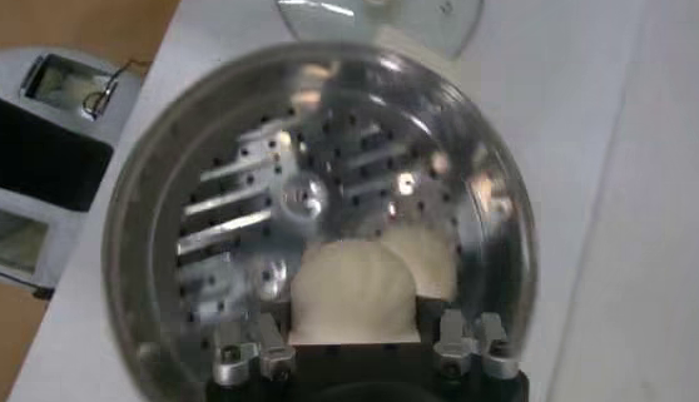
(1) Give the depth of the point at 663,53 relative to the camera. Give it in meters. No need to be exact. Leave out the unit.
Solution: 0.60
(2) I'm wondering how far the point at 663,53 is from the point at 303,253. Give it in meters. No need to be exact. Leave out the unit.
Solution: 0.61
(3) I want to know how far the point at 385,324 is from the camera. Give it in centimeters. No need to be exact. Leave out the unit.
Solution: 22
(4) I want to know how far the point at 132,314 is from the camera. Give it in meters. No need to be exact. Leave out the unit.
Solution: 0.27
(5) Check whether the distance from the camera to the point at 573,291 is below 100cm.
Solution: yes
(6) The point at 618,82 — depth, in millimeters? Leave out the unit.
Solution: 584
